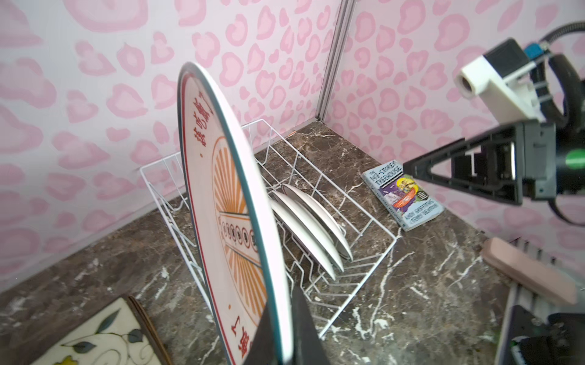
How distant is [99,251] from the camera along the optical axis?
438 mm

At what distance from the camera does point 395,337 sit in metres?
0.399

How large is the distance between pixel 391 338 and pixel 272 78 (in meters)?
0.652

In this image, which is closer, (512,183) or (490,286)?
(512,183)

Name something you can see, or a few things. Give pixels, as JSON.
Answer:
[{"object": "held plate", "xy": [240, 221]}]

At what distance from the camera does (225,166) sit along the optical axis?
132 millimetres

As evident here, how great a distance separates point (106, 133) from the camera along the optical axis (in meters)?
0.390

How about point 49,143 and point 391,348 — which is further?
point 391,348

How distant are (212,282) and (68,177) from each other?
15.90 inches

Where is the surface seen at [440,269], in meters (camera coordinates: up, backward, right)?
(-0.198, -0.496, 0.377)

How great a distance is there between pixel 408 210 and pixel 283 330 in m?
0.615

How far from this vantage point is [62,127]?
342 mm

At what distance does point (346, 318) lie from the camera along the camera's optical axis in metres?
0.410

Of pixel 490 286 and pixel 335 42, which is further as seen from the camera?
pixel 335 42

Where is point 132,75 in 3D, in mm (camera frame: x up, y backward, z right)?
(180, -370, -276)

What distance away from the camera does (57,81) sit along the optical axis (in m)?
0.311

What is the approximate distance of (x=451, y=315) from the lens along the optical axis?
435 millimetres

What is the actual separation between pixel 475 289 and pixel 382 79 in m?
0.591
